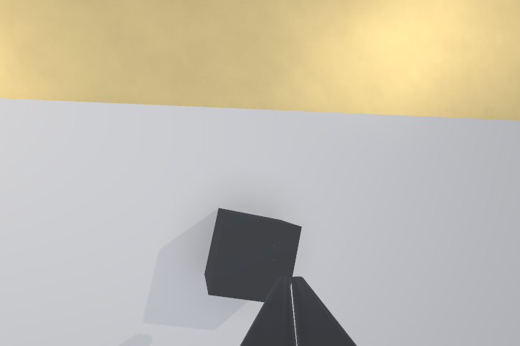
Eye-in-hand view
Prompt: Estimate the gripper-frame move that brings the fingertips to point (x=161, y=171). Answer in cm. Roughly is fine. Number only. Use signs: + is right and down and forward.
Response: (-10, -4, 9)

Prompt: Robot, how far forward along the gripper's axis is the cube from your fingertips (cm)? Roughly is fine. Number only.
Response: 4

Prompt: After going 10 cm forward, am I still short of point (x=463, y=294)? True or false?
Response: True

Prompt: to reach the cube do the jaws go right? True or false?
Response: False

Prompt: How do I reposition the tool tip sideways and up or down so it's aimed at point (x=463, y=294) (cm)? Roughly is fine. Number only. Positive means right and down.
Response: (17, 9)

